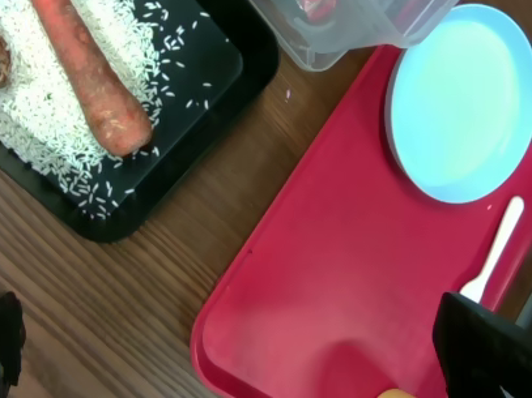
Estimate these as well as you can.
Prompt: Relative to the carrot at column 114, row 111, does the gripper go toward or away from it when sliding slightly left in the camera's view?
Response: toward

Prompt: If the gripper moves left in the camera's view, relative to the carrot at column 114, row 111 is it heading away from it or toward it?
Response: toward it

